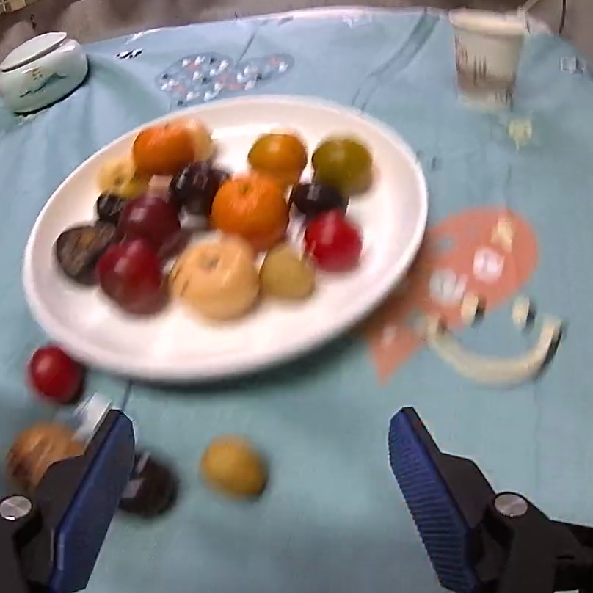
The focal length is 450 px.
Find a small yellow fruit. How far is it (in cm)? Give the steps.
Pixel: (234, 467)
Endpoints: (203, 452), (267, 484)
Size in pixels = √((267 - 203)² + (484 - 452)²) = 72 px
Actual size ≈ 3.0 cm
Depth = focal length × actual size / size in pixels = 450 × 3.0 / 72 = 18.8 cm
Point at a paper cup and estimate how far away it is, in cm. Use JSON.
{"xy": [487, 56], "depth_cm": 31.1}
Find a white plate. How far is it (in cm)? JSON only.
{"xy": [197, 366], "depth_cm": 19.3}
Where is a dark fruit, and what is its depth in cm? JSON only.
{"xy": [150, 486], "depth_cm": 17.6}
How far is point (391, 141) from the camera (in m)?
0.282
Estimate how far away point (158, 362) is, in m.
0.198
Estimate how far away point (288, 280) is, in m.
0.229
